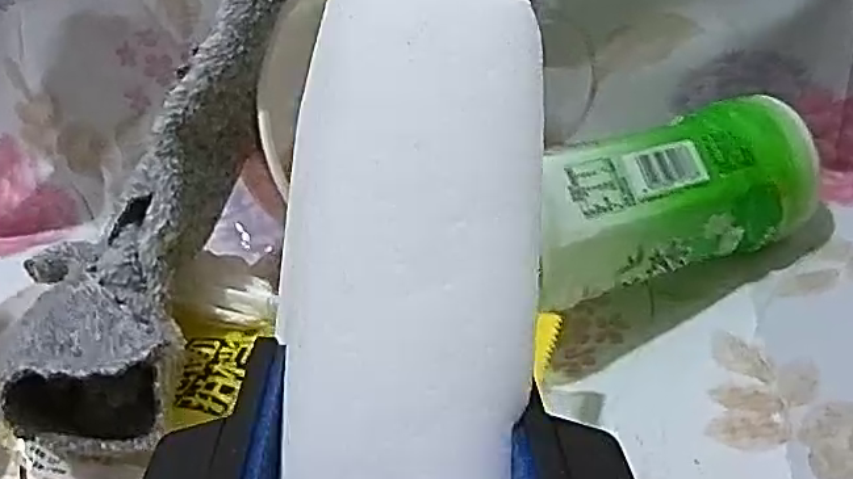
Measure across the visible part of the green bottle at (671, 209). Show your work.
Actual span ≈ 5.8 cm
Opposite edges: (647, 130), (689, 267)
Apparent span = √((689 - 647)² + (267 - 130)²) = 143 px
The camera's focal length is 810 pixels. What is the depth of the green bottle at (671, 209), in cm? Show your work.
Depth = focal length · actual span / apparent span = 810 · 5.8 / 143 = 32.9 cm
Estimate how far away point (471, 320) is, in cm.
10.7
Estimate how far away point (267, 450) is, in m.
0.093
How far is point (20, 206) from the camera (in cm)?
48.9
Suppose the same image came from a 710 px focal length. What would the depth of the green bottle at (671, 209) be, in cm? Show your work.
Depth = focal length · actual span / apparent span = 710 · 5.8 / 143 = 28.8 cm
